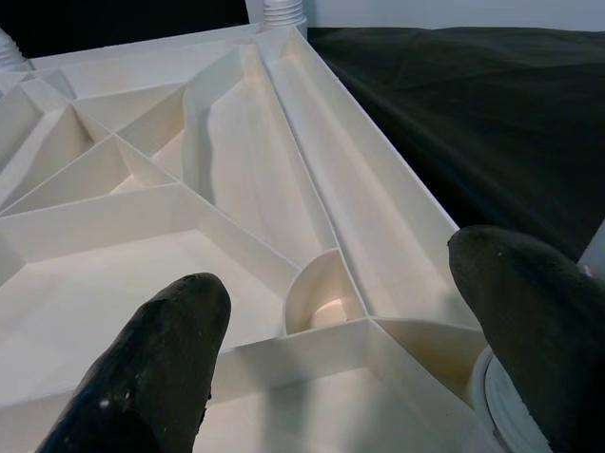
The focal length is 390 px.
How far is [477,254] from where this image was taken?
0.090 metres

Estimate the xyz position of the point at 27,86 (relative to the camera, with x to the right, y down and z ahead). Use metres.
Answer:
(-0.228, -0.116, 0.315)

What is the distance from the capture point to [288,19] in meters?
0.423

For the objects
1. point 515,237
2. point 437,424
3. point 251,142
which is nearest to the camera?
point 515,237

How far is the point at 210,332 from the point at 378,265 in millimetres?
109

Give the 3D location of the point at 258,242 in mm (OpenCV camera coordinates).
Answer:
(-20, 7, 175)

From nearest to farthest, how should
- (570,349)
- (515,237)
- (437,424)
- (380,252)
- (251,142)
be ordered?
(570,349), (515,237), (437,424), (380,252), (251,142)

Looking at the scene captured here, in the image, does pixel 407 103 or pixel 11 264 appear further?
pixel 407 103

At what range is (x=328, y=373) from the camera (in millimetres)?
147

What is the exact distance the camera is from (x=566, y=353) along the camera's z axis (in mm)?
62

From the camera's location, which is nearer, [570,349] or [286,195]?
[570,349]

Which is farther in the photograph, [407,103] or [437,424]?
[407,103]

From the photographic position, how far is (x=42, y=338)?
0.169 m

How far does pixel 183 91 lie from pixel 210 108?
0.145 feet

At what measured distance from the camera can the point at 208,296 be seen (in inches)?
3.63

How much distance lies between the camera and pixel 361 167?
0.249m

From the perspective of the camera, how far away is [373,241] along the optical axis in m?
0.196

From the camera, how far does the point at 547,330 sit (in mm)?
67

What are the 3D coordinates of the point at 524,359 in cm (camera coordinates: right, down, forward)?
(4.2, 2.5, 7.3)

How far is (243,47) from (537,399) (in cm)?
42.3

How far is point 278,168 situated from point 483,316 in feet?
0.617

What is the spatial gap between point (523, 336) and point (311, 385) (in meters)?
0.090

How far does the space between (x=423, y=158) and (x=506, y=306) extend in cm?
21.6
